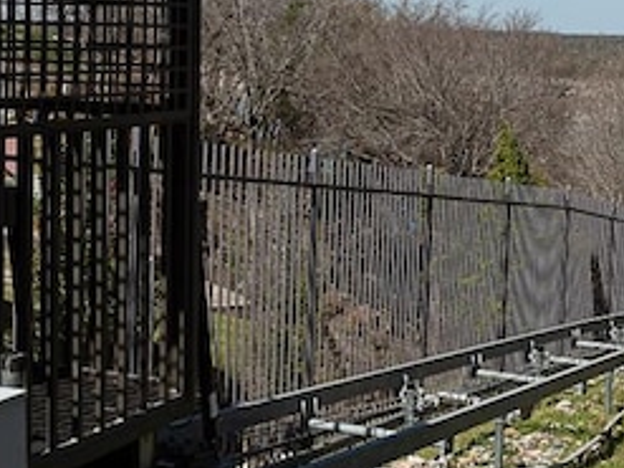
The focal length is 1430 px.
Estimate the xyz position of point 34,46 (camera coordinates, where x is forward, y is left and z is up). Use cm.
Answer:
(575, 110, 74)

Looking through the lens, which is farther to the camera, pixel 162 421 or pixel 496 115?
pixel 496 115

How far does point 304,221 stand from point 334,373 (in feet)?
3.88

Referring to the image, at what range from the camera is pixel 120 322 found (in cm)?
633

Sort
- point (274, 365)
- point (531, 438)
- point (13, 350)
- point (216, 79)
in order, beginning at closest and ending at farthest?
1. point (13, 350)
2. point (274, 365)
3. point (531, 438)
4. point (216, 79)

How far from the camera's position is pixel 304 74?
29.7m

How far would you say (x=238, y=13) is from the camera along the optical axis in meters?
28.4

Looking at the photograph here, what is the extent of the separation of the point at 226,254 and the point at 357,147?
71.8 feet

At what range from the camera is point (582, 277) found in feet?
51.7

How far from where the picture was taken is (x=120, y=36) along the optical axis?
634cm

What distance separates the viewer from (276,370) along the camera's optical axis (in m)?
9.23

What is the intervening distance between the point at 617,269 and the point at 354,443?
9624 millimetres

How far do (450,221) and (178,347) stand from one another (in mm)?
5705

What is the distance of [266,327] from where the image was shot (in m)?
9.19

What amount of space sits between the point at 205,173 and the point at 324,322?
1642 mm

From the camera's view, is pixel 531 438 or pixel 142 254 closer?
pixel 142 254

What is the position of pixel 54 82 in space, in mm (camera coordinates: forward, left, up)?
(6166, 1089, 646)

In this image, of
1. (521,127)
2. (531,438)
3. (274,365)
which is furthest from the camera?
(521,127)

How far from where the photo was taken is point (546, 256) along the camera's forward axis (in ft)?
47.2

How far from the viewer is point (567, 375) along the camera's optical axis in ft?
36.7

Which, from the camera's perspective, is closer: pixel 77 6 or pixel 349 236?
pixel 77 6

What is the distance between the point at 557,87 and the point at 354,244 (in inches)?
1134

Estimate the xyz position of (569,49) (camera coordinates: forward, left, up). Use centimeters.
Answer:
(4181, -763, 546)
